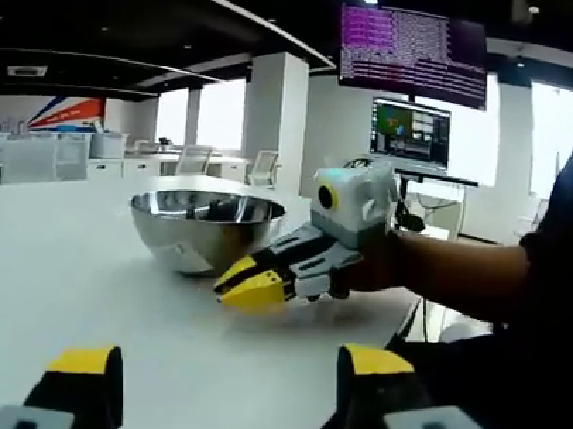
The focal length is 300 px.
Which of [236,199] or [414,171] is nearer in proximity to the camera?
[236,199]

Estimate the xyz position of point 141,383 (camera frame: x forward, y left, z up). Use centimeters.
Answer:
(16.8, 9.6, -12.1)

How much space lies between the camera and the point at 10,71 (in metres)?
3.667

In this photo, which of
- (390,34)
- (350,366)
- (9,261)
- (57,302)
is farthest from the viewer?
(390,34)

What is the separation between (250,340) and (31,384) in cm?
18.7

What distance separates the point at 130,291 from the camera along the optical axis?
0.288 meters

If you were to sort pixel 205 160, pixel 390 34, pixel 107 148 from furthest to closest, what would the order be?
pixel 205 160, pixel 107 148, pixel 390 34

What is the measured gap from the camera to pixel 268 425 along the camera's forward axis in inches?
6.16

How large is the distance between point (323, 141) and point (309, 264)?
5.129 metres

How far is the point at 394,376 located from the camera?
8.2 cm

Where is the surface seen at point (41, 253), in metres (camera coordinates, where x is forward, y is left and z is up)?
(0.316, 0.343, -0.059)

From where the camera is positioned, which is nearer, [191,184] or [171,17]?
[191,184]

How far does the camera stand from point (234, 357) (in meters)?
0.221

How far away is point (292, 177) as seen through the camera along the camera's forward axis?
5.083 m

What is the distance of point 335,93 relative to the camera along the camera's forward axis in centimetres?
500.4

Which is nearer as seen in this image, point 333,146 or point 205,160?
point 205,160

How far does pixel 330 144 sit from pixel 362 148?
0.570 m

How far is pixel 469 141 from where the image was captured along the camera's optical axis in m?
3.769

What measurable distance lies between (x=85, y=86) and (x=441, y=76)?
22.920 ft

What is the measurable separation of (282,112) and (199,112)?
6.645 ft

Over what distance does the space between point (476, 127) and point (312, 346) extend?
4.697 metres

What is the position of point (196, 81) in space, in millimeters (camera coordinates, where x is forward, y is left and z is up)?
(5417, 1734, 2717)

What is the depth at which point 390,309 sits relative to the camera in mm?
336
